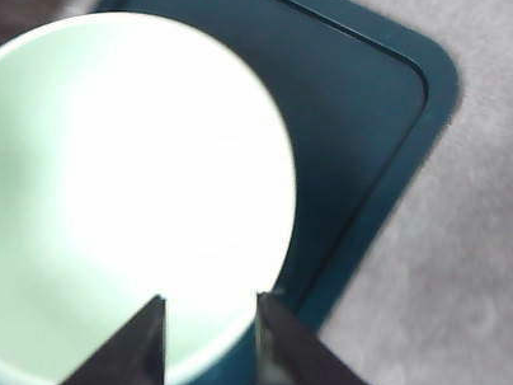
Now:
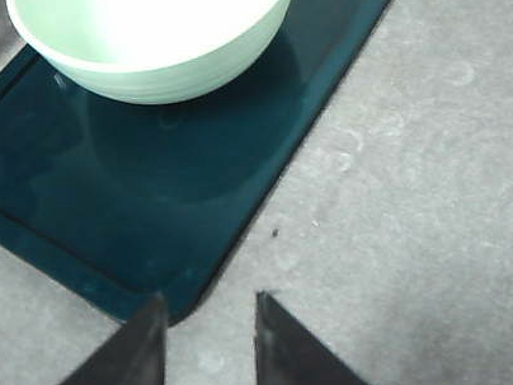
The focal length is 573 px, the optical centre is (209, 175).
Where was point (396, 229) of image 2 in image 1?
out of view
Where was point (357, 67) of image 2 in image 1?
[357, 288]
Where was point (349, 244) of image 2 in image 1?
out of view
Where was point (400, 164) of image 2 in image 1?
out of view
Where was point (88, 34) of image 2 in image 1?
[25, 233]
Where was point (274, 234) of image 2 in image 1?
out of view
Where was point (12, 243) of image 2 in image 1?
out of view
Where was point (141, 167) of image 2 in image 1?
out of view
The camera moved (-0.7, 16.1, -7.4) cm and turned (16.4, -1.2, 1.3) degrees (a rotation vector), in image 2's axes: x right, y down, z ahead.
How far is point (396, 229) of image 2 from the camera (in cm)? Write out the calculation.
In image 1: out of view, so can't triangulate
Estimated depth ~ 23.9 cm
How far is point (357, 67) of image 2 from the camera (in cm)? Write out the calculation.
In image 1: (357, 288)
Lens distortion: small
With the camera's turn undone = (357, 288) rotated by (-16.4, 1.2, -1.3) degrees = (391, 471)
Shift in y = 471 - 67 = 404 px
Pixels from centre = 471 - 175 = 296 px
Depth = (focal length * move down - pixels from centre * move ahead) / shift = (573 * 16.1 - 296 * (-7.4)) / 404 = (9225.3 - (-2190.4)) / 404 = 11415.7 / 404 = 28.3 cm
